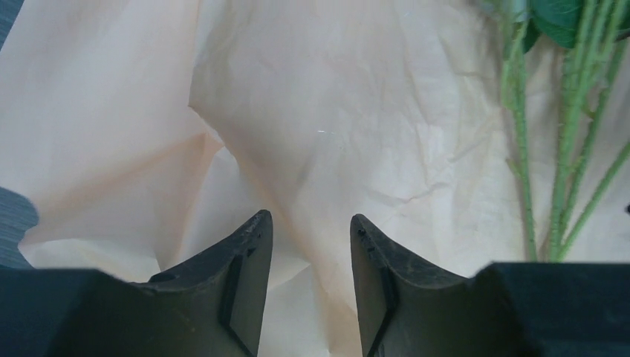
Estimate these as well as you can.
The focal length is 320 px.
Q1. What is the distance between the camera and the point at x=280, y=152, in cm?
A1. 21.2 cm.

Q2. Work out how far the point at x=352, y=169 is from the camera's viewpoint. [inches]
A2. Its depth is about 8.7 in.

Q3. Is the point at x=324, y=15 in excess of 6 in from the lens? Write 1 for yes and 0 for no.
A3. 1

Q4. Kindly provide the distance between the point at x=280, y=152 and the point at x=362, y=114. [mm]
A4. ~59 mm

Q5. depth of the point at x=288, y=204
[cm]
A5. Maybe 22.1 cm.

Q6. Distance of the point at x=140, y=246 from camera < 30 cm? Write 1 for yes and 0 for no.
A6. 1

